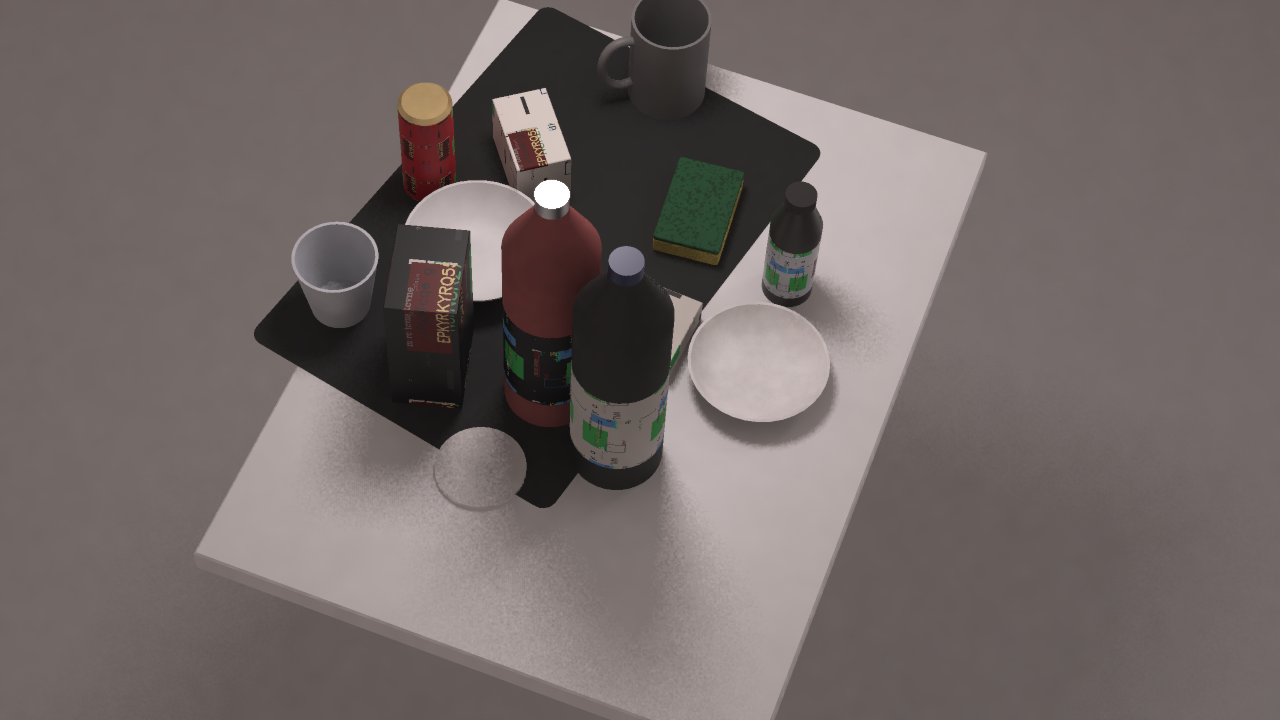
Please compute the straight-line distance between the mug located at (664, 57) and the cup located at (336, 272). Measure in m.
approx. 0.39 metres

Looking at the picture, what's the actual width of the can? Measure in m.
approx. 0.05 metres

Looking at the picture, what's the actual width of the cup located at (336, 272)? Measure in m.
approx. 0.08 metres

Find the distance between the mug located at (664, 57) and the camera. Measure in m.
approx. 2.33 metres

